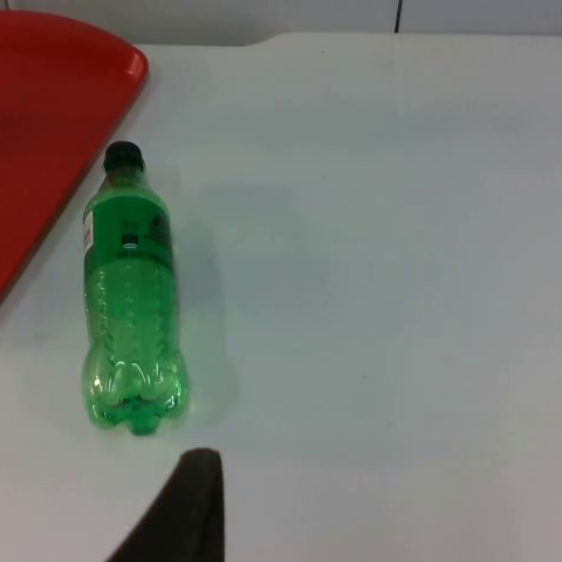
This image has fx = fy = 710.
Operator: Would the bottle at x=134, y=365 be in the half of this photo touching the neighbouring image if the neighbour went on the right?
Robot: no
Operator: If a marble started at the bottle at x=134, y=365 and rolled straight toward the right edge of the photo, would it cross the photo's centre line?
Robot: yes
